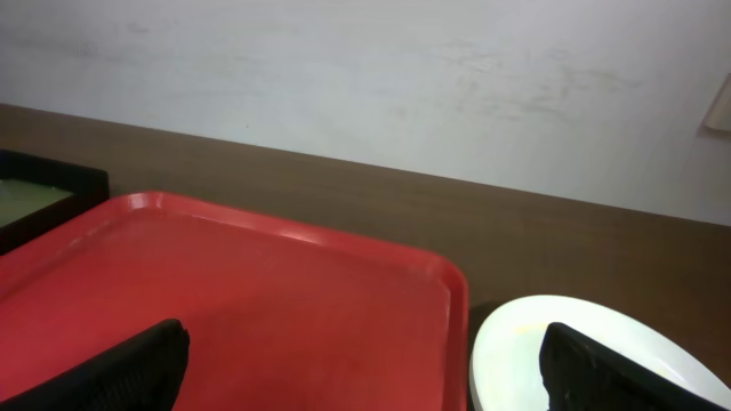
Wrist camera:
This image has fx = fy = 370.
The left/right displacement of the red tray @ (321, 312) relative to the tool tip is 1.5 inches to the left.
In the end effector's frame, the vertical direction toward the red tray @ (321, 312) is down.
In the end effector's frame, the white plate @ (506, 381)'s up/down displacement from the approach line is 6.2 inches down.
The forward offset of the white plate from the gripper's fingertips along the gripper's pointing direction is 4.7 inches.
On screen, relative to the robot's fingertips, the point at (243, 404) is lower.
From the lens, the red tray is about 12.8 inches away.
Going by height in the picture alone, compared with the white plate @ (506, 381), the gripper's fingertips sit higher.
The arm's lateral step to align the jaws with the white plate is 4.1 inches to the right.
